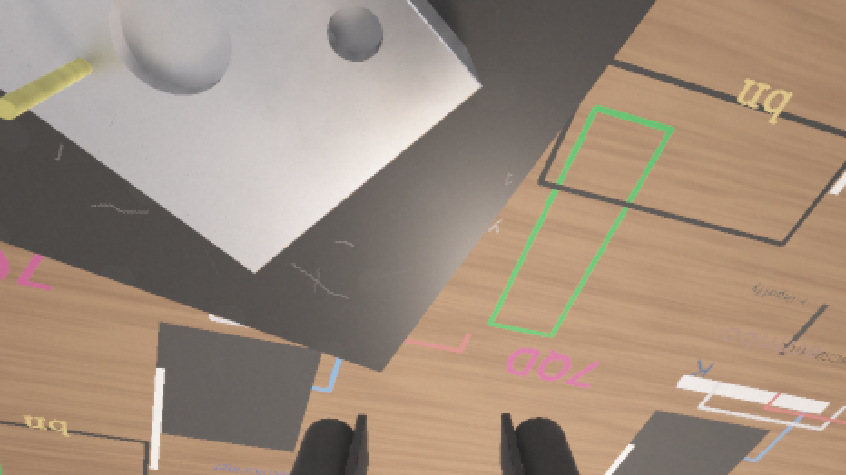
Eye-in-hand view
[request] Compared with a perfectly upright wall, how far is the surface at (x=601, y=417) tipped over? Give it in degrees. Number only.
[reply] 90
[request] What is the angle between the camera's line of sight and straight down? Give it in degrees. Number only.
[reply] 35
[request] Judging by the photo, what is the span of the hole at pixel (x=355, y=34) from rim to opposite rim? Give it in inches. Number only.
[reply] 0.6
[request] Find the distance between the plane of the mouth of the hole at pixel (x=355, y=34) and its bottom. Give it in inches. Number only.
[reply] 0.4
